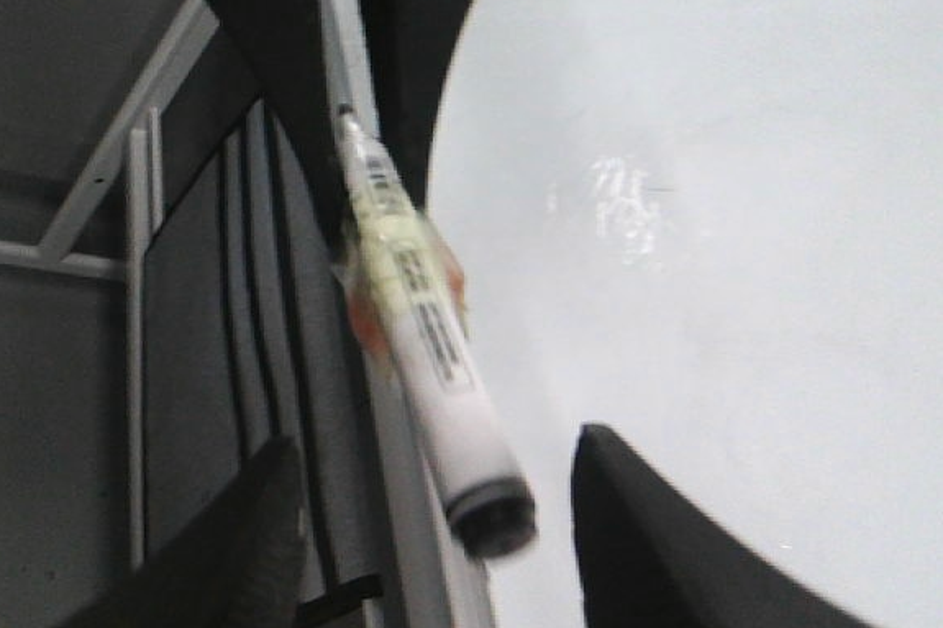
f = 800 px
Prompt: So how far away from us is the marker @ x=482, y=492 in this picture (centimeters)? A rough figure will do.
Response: About 11 centimeters.

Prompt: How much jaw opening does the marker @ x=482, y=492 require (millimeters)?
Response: Something like 13 millimeters.

